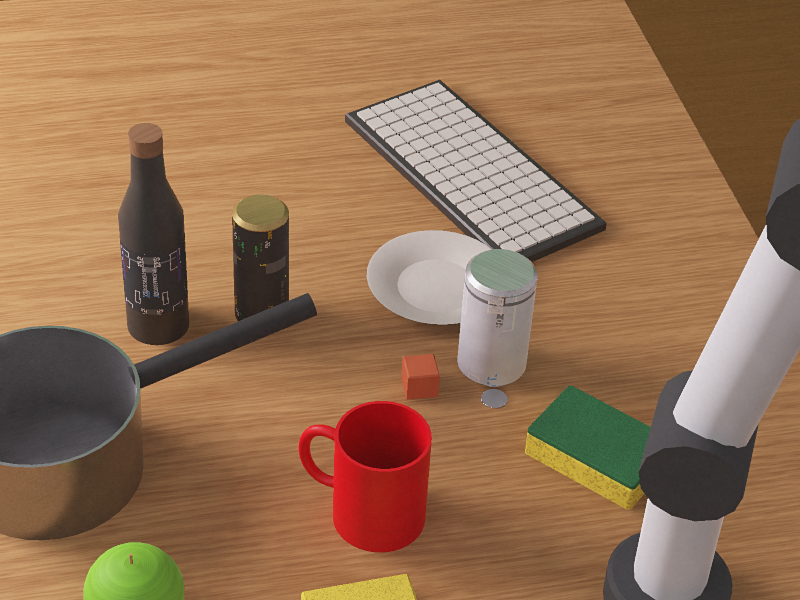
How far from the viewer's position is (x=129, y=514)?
1.52 m

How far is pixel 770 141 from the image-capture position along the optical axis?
3.05 m

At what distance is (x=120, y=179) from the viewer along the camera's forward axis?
6.118 ft

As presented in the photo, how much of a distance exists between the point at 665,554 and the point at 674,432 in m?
0.13

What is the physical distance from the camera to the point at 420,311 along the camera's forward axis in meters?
1.72

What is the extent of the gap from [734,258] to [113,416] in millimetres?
661

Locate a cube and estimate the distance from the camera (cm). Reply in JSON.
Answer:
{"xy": [420, 376], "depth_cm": 162.1}

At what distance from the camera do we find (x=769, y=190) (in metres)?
2.94

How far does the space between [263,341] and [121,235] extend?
179 millimetres

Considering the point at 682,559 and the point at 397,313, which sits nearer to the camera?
the point at 682,559

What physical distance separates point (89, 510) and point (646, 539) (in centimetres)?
47.0

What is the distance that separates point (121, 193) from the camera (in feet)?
6.06

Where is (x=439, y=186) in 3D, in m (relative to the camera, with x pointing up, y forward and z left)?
(0.120, 1.852, -0.042)

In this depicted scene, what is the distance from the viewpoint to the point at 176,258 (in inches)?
63.80

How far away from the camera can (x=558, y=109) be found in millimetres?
1993

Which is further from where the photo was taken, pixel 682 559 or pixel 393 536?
pixel 393 536

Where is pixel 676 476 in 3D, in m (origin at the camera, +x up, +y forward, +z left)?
(-0.133, 1.315, -0.208)

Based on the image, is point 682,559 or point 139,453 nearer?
point 682,559

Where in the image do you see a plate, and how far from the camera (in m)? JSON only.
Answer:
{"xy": [423, 274], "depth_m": 1.766}
